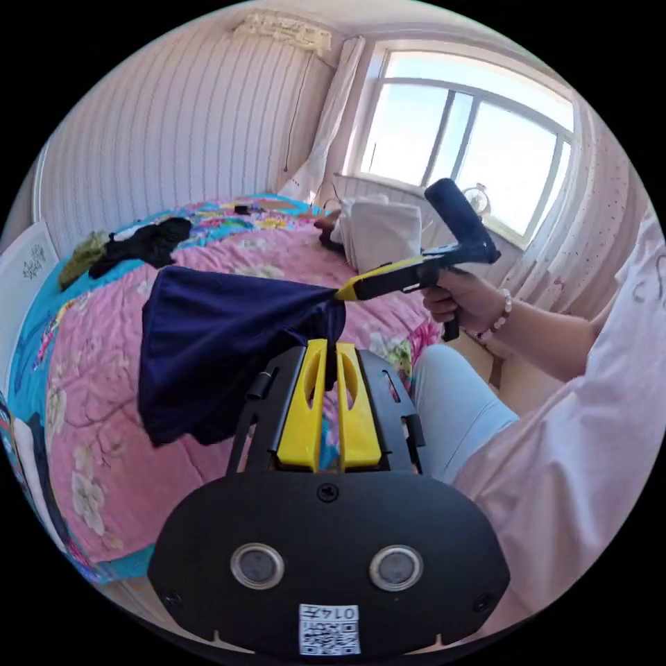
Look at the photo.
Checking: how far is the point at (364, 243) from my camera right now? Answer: Roughly 70.7 cm
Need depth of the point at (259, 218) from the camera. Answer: Roughly 111.7 cm
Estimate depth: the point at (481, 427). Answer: Roughly 29.6 cm
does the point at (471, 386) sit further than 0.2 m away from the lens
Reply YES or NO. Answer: YES
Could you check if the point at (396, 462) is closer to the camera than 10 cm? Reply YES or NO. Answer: YES
